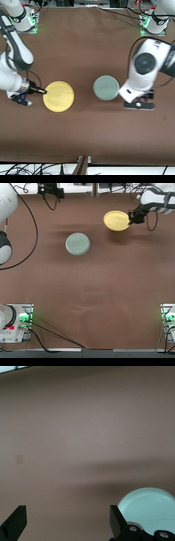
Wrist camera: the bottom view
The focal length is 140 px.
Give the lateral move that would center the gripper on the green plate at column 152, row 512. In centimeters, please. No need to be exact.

right by 21cm

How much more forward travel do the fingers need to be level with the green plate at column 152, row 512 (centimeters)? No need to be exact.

20cm

